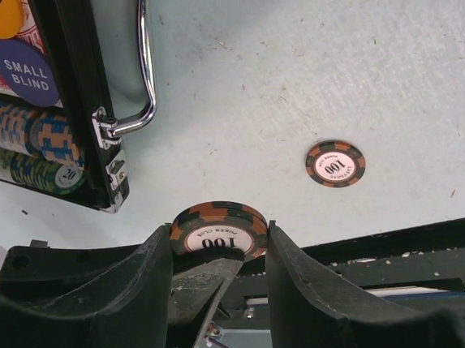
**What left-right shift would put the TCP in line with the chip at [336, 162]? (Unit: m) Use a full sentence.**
Centering the tool tip on the chip at [336, 162] calls for a sideways translation of 0.079m right.

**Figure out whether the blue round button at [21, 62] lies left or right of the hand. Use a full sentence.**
Aligning the TCP with the blue round button at [21, 62] requires a shift to the left.

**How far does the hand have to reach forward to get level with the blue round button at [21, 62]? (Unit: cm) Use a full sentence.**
The remaining forward travel before the fingers are even with the blue round button at [21, 62] is 12.6cm.

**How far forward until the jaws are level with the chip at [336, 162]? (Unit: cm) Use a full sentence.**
Along the tool axis, the chip at [336, 162] sits beyond the tool tip by 8.6cm.

